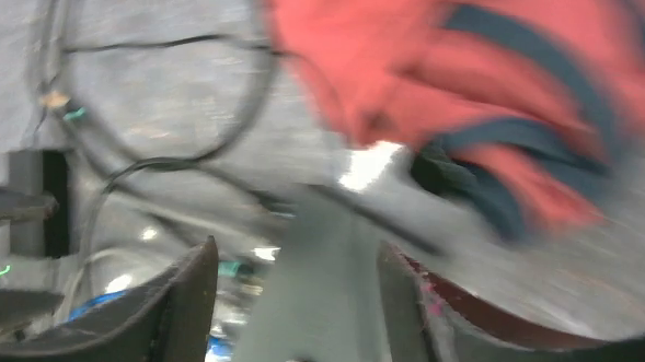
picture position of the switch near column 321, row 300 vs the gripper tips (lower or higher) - lower
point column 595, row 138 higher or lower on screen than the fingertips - higher
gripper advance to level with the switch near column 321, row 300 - 43 millimetres
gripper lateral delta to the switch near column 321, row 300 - 14 millimetres to the right
